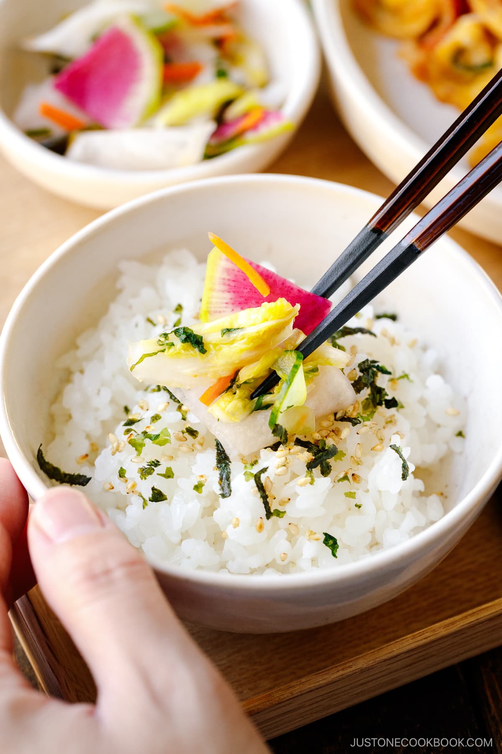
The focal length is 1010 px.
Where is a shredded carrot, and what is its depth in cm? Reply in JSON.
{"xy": [241, 264], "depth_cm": 23.5}
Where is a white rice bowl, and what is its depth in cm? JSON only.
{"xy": [194, 458], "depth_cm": 24.3}
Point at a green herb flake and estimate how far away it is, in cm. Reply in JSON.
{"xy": [224, 470], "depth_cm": 23.6}
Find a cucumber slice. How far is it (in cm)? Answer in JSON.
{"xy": [289, 384], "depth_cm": 22.1}
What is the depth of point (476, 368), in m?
0.252
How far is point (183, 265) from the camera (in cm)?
27.5
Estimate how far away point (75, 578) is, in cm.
18.7
